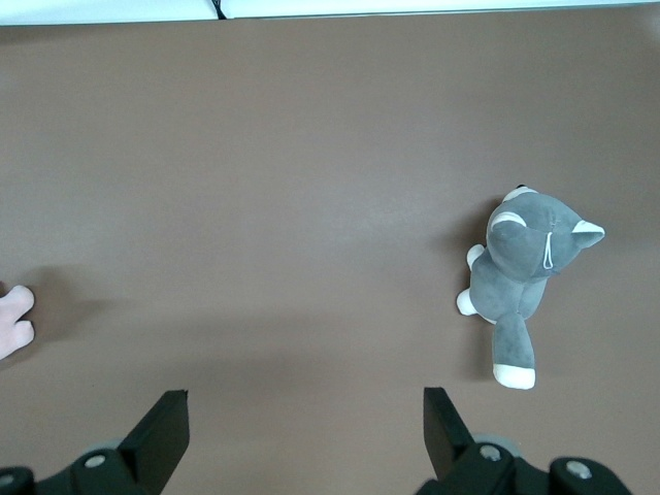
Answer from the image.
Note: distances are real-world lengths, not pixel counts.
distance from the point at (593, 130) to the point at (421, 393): 50.7 cm.
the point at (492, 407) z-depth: 63.4 cm.
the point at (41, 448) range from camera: 62.6 cm.
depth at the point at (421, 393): 63.4 cm.
